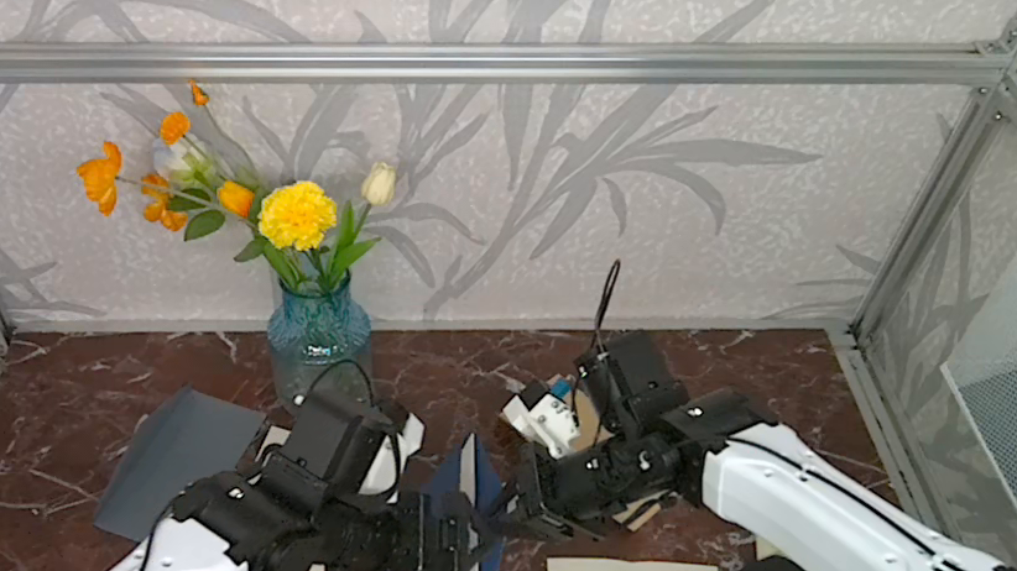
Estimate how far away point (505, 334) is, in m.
1.235
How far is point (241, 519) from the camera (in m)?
0.579
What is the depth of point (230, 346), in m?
1.217
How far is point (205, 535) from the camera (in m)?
0.560
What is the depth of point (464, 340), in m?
1.228
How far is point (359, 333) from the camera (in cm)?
106.7
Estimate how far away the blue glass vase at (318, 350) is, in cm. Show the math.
Opposite edges: (267, 350), (370, 350)
Real span ≈ 12.0 cm
Apparent span = 370 − 267 = 103 px
Focal length ≈ 910 px
Distance = focal length × real span / apparent span = 910 × 12.0 / 103 = 106.0 cm
